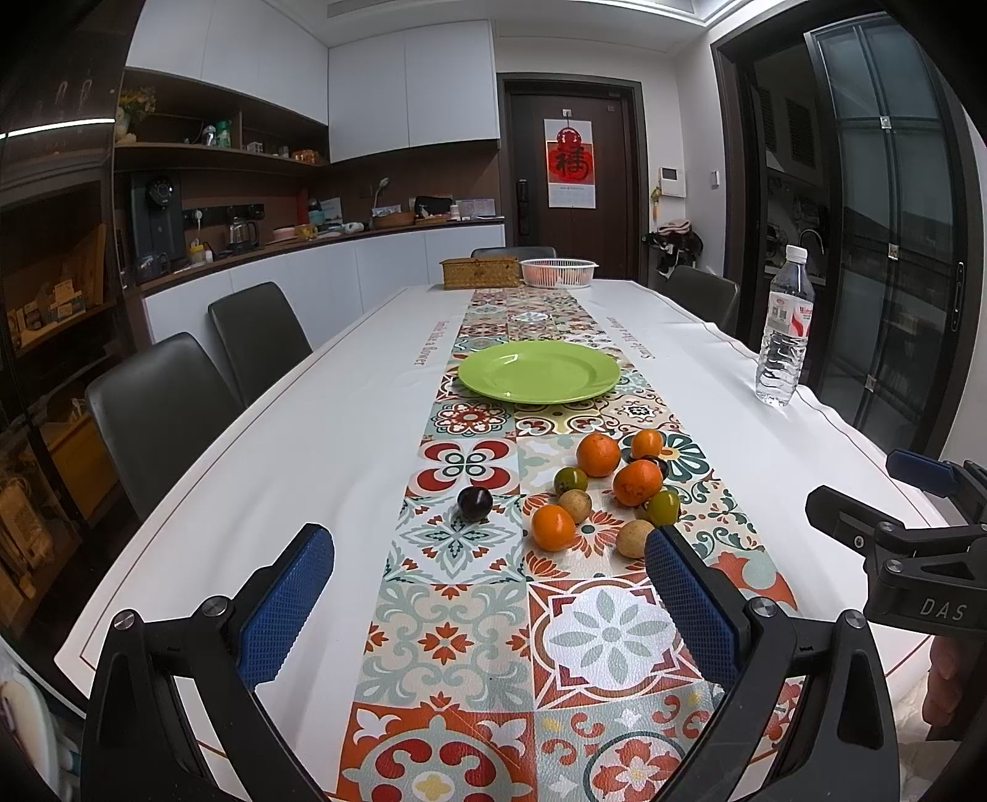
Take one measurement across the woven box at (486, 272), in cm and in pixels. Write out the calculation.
Physical span ≈ 24.4 cm
Edge pixels: (443, 274), (518, 271)
Span in the image = √((518 − 443)² + (274 − 271)²) = 75 px
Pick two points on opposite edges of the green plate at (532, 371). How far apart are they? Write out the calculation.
Physical span ≈ 21.3 cm
Edge pixels: (458, 374), (619, 370)
Span in the image = √((619 − 458)² + (374 − 370)²) = 161 px
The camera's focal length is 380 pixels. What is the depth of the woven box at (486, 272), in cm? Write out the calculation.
Depth = focal length × physical span ÷ span in the image = 380 × 24.4 ÷ 75 = 123.6 cm
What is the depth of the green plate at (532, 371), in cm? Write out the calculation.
Depth = focal length × physical span ÷ span in the image = 380 × 21.3 ÷ 161 = 50.3 cm
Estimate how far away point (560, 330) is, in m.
0.72
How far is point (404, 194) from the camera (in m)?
2.05
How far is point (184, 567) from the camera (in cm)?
22.8
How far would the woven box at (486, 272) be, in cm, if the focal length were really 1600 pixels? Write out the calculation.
Depth = focal length × physical span ÷ span in the image = 1600 × 24.4 ÷ 75 = 520.5 cm
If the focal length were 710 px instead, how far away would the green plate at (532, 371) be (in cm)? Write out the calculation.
Depth = focal length × physical span ÷ span in the image = 710 × 21.3 ÷ 161 = 93.9 cm
